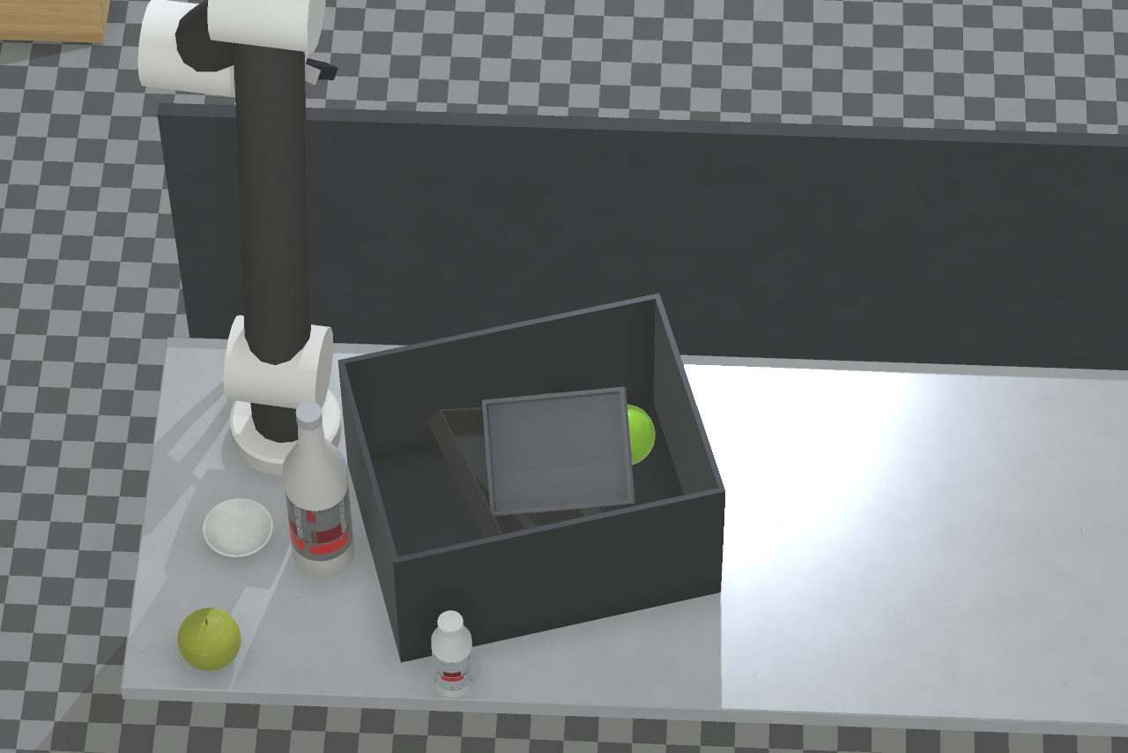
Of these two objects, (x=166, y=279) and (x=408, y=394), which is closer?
(x=408, y=394)

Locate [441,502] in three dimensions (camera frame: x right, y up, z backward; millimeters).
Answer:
(-152, -155, -4789)

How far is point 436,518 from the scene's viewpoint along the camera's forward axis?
15.664ft

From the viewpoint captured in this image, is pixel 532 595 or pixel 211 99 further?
pixel 211 99

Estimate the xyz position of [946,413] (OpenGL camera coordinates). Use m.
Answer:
(0.481, -0.047, -4.865)

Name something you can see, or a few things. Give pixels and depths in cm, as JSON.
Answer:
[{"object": "bottle", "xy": [317, 499], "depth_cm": 458.7}]

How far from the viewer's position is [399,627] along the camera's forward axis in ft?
15.069

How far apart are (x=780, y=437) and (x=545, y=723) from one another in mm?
783

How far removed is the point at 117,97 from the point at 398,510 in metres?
1.548

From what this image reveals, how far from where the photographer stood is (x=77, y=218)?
19.603 feet

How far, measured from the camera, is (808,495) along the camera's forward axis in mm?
4795

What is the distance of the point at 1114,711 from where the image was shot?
4.611 metres

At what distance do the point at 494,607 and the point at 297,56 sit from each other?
0.711 meters

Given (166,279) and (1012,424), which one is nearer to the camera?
(1012,424)

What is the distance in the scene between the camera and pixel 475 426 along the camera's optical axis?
4686 millimetres

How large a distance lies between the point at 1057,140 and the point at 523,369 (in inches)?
28.60

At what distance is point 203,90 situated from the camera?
4.532m

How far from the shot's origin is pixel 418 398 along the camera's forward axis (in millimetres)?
4741
